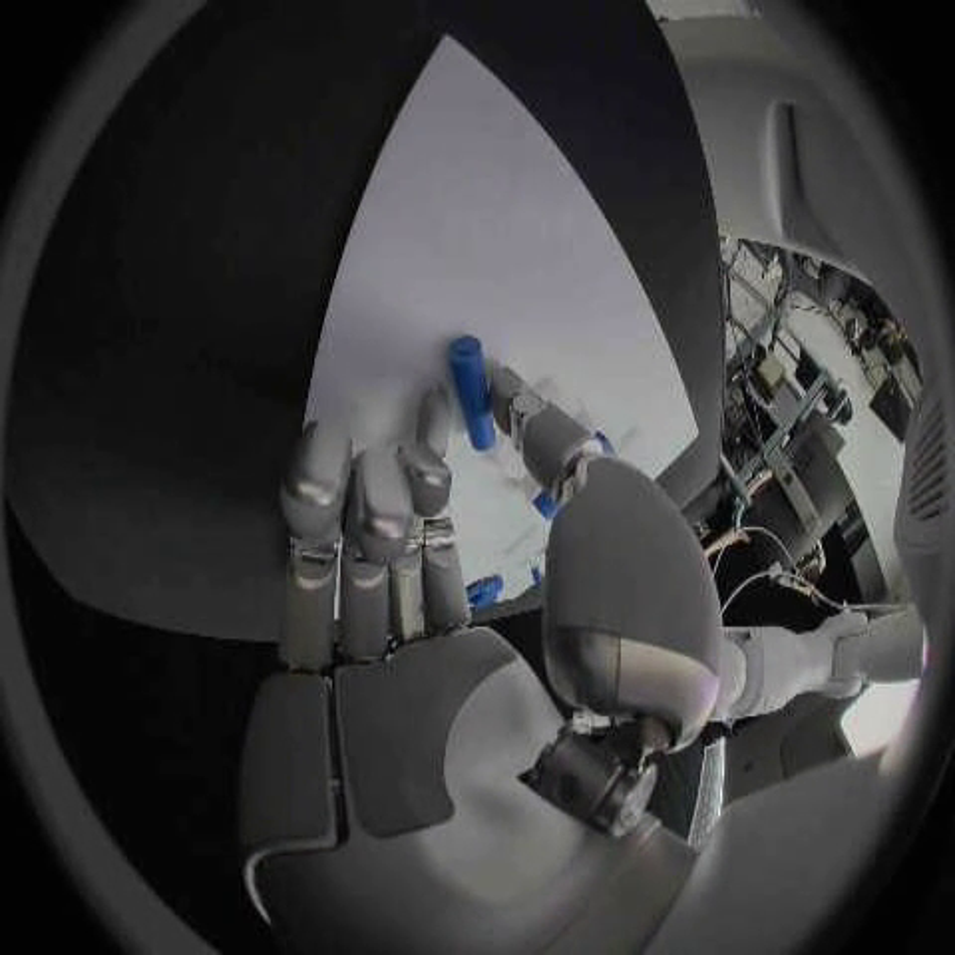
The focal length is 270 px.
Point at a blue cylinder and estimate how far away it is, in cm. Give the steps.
Position in the image: (470, 388)
Endpoints: (461, 337), (483, 450)
Apparent size = √((483 − 461)² + (450 − 337)²) = 115 px
Real size ≈ 5.1 cm
Distance = focal length × real size ÷ apparent size = 270 × 5.1 ÷ 115 = 12.0 cm
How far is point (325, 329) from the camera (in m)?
0.088
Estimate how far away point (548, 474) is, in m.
0.090
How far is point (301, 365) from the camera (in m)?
0.099
